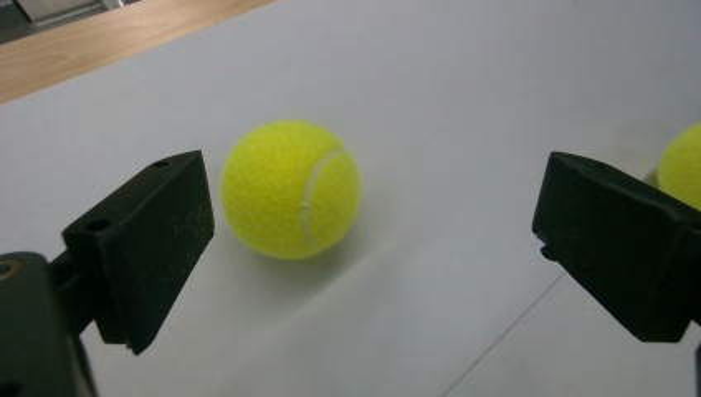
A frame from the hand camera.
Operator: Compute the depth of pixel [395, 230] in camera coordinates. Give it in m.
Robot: 0.201 m
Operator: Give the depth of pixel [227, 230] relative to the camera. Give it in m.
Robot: 0.195 m
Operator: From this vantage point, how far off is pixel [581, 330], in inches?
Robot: 7.1 in
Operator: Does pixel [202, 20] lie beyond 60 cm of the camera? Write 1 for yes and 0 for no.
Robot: 0
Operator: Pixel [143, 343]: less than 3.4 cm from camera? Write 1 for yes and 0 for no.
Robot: 0
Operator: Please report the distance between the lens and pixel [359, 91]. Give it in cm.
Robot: 25.5 cm
